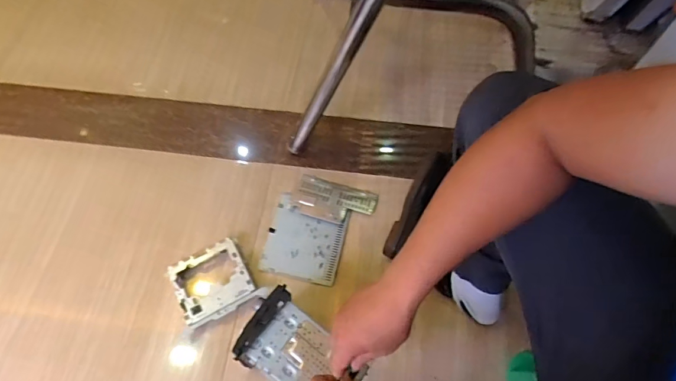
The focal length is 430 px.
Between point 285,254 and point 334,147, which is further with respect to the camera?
point 334,147

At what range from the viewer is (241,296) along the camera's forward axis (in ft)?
2.705

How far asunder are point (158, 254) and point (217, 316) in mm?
190

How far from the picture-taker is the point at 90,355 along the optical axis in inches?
31.97

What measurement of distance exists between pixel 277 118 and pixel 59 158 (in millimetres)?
512

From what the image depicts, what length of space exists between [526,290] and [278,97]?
847 millimetres

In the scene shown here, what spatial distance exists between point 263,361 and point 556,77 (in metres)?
0.971

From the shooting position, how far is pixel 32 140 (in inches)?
39.67

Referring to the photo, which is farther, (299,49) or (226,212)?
(299,49)

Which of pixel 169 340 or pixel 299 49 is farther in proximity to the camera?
pixel 299 49

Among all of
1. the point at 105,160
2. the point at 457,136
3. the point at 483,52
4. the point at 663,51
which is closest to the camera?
the point at 457,136

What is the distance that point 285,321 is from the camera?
0.642 m

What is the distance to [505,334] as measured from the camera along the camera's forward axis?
0.810m

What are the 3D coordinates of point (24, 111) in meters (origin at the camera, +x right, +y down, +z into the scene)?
(-0.773, -0.195, 1.051)

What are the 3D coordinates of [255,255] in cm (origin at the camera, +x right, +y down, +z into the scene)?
(-17.2, 13.6, 89.0)

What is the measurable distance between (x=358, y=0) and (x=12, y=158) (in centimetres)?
88.1

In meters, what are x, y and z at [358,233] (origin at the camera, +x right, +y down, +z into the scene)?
(0.044, 0.094, 0.926)

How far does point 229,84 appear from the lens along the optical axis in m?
1.118

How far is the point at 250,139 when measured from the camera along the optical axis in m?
1.012

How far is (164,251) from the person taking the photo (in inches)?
34.76

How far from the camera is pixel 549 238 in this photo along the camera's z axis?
0.475m

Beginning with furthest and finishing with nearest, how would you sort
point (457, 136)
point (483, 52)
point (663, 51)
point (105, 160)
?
point (483, 52) > point (105, 160) > point (663, 51) > point (457, 136)

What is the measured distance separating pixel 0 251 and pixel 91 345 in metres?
0.325
